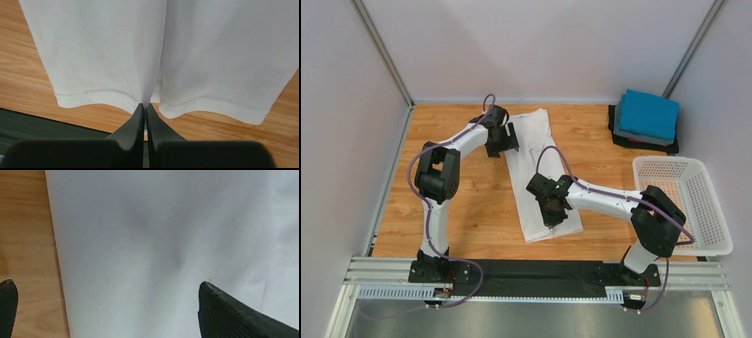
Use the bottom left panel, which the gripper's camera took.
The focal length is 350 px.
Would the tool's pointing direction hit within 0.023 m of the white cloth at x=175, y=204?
Nope.
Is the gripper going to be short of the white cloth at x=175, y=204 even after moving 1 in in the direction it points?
Yep.
